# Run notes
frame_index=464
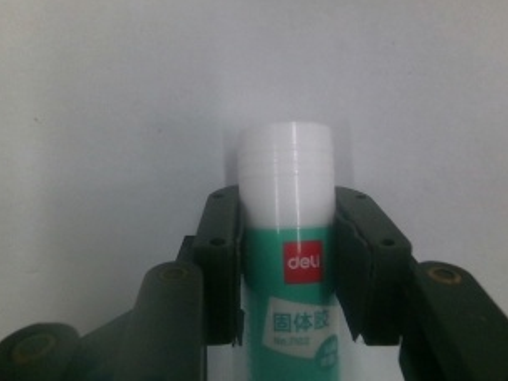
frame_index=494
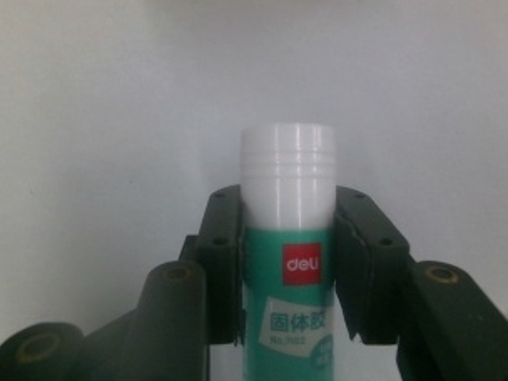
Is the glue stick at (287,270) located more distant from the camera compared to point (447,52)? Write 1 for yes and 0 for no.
0

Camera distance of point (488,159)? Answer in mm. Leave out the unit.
148

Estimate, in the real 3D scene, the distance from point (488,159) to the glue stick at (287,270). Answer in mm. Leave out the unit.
116

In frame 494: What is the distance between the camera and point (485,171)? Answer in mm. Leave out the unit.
147

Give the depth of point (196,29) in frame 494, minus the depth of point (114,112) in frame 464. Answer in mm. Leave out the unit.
41

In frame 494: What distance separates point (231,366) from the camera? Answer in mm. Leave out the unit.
120

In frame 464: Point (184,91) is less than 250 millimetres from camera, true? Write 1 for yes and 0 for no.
1

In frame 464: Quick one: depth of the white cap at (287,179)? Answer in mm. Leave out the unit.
82

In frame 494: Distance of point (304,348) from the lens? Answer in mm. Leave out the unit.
78

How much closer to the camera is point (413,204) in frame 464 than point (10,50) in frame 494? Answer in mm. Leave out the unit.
28

